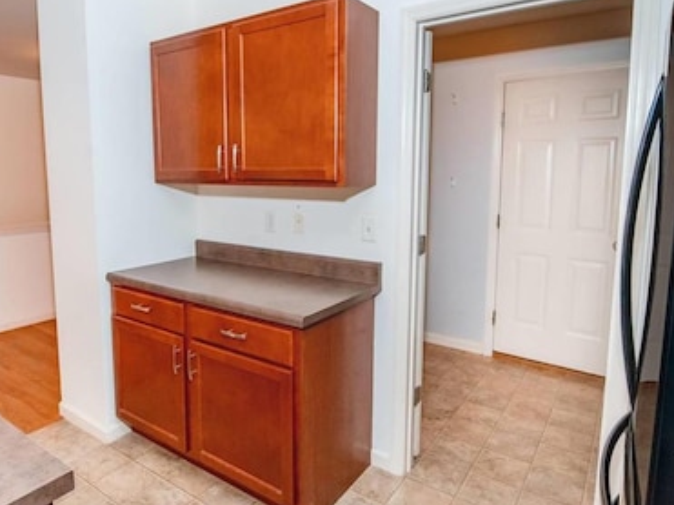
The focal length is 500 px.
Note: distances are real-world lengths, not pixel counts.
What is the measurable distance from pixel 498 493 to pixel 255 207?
5.71 feet

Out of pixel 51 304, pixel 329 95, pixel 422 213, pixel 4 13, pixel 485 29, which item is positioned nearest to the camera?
pixel 329 95

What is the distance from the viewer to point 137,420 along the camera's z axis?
242 centimetres

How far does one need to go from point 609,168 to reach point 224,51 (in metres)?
2.53

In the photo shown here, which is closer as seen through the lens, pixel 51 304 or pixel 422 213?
pixel 422 213

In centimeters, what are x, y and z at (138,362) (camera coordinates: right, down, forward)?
(-96, 52, 235)

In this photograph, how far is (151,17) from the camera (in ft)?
8.08

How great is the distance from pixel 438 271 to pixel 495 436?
152 cm

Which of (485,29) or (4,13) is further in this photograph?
(485,29)

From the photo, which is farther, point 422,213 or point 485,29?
point 485,29

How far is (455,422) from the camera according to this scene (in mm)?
2884

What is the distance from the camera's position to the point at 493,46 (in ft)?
11.5

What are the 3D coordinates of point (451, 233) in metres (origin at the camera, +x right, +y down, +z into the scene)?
(0.86, -0.16, 3.94)

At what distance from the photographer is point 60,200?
2493 millimetres

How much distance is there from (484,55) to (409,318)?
2.27 m

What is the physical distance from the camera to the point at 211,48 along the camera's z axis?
2.18 meters

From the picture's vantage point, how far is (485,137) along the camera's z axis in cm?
369

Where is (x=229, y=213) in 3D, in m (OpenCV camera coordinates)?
(-0.61, -0.23, 2.75)

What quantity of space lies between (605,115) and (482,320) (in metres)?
1.62

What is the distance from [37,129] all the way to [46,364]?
9.66 feet

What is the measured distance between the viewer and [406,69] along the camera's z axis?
2.07 meters

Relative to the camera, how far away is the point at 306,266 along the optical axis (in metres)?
2.47

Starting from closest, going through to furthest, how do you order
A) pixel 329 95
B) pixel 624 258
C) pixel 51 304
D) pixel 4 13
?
pixel 624 258 < pixel 329 95 < pixel 4 13 < pixel 51 304
